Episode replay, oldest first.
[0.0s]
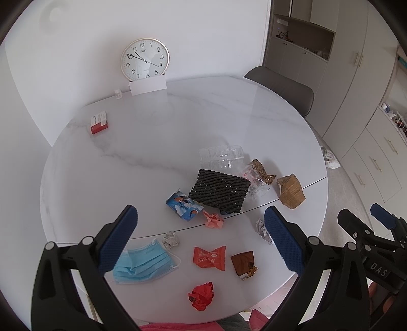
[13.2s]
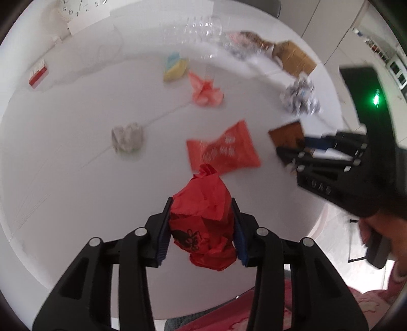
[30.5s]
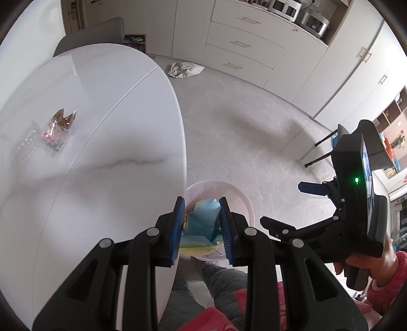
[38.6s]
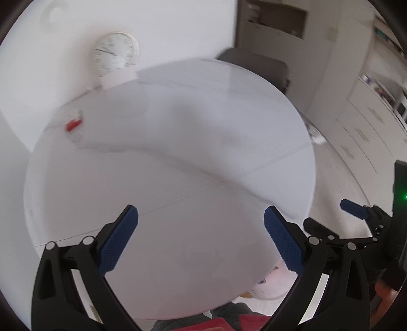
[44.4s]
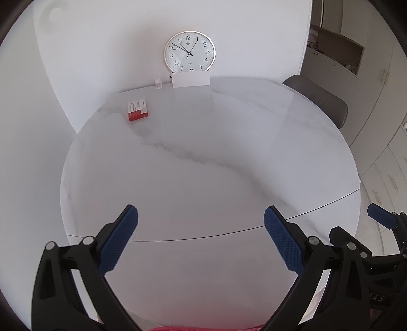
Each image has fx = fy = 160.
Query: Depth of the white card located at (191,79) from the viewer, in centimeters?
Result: That's 68.9 centimeters.
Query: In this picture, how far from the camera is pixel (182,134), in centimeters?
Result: About 50.4 centimeters from the camera.
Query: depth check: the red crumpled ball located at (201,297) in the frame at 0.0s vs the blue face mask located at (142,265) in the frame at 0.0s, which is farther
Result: The blue face mask is more distant.
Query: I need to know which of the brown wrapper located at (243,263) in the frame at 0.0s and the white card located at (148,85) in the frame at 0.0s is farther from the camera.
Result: the white card
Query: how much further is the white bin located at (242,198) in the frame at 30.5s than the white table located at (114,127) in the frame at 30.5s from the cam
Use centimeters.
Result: It's 22.6 centimeters deeper.
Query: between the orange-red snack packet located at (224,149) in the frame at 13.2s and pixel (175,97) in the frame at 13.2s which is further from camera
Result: Farther: pixel (175,97) in the frame at 13.2s
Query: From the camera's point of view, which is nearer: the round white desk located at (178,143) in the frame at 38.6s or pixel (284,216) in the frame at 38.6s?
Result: Pixel (284,216) in the frame at 38.6s is closest.
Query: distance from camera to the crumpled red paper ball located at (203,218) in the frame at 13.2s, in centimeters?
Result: That's 8.4 centimeters.
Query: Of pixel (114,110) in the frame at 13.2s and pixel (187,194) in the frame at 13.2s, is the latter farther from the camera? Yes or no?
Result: No.
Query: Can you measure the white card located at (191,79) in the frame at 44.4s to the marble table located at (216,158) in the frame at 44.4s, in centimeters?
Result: Close to 48.4 centimeters.
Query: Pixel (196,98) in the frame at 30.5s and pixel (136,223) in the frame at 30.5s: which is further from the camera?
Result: Probably pixel (196,98) in the frame at 30.5s.
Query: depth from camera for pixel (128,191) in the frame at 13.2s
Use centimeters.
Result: 16.1 centimeters from the camera.
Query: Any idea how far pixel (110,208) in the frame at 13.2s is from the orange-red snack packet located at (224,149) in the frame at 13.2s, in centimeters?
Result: Looks like 14.3 centimeters.
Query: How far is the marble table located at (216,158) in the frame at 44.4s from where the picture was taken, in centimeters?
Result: 44.0 centimeters or so.
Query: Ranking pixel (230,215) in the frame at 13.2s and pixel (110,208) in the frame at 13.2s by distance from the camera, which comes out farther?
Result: Probably pixel (110,208) in the frame at 13.2s.
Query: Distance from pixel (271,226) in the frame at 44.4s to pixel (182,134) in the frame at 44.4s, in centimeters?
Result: That's roughly 44.8 centimeters.
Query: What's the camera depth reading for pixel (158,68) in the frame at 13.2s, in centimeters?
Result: I'd say 21.8 centimeters.
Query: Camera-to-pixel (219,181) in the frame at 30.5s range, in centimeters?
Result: Looks like 47.7 centimeters.
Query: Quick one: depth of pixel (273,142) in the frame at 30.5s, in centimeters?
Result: Around 128.2 centimeters.
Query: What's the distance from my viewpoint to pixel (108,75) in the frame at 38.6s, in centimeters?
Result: 57.6 centimeters.
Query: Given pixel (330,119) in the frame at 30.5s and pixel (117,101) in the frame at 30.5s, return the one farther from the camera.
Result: Pixel (330,119) in the frame at 30.5s, I'd say.
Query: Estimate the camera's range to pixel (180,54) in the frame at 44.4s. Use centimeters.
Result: Somewhere near 61.7 centimeters.
